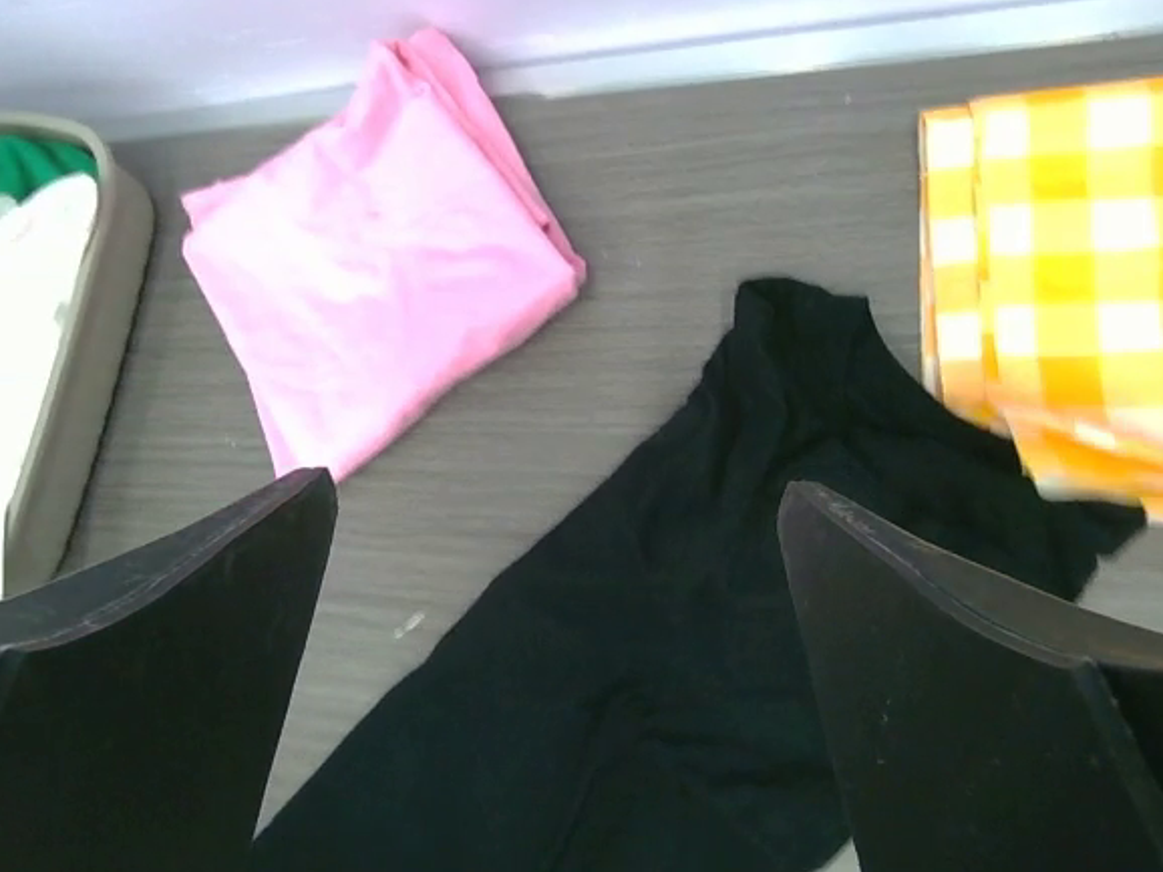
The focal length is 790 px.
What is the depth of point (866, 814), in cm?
10.7
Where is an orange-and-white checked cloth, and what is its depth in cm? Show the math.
Location: (1077, 220)
Endpoints: (1064, 89), (1064, 494)
Size in pixels = 494 - 89 = 405 px
Actual size ~ 19.8 cm
Depth = focal length * actual size / size in pixels = 790 * 19.8 / 405 = 38.6 cm
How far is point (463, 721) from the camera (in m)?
0.427
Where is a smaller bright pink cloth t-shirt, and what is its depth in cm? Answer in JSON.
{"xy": [373, 260], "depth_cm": 47.4}
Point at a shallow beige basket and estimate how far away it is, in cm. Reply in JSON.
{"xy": [91, 361], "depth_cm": 52.7}
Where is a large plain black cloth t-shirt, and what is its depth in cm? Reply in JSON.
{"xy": [725, 683], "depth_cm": 38.8}
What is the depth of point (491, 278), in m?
0.439
